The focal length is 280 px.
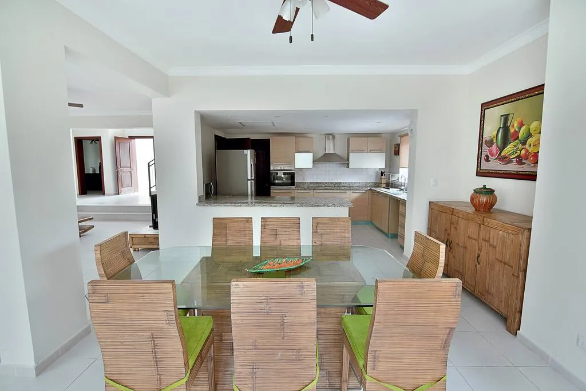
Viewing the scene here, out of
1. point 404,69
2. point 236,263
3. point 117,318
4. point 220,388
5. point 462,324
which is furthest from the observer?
point 404,69

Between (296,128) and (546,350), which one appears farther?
(296,128)

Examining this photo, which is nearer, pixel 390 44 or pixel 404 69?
pixel 390 44

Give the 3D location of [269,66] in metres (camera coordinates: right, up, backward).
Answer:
(-0.29, 1.59, -3.41)

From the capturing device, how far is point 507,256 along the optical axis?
231cm

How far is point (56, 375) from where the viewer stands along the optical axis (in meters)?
1.83

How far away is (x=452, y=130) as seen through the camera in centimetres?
356

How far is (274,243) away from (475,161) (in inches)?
105

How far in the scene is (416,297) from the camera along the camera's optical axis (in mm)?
1122

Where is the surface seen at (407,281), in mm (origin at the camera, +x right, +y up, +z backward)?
(463, -349, -1119)

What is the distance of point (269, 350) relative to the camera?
3.87 feet

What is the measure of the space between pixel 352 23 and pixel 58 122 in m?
2.39

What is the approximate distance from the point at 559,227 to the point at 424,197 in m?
1.81

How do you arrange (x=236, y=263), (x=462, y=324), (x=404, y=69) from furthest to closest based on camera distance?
1. (x=404, y=69)
2. (x=462, y=324)
3. (x=236, y=263)

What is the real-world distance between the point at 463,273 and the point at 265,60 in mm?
3196

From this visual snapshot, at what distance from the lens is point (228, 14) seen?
7.26ft

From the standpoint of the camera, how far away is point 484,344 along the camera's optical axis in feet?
7.09

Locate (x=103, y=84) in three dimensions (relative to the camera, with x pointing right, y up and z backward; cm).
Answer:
(-257, 151, -377)

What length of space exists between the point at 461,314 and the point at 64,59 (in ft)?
12.8

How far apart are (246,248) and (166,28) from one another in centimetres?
205

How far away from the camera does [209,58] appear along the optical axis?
10.3 feet

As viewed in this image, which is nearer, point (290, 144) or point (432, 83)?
point (432, 83)

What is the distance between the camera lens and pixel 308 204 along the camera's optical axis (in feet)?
11.9
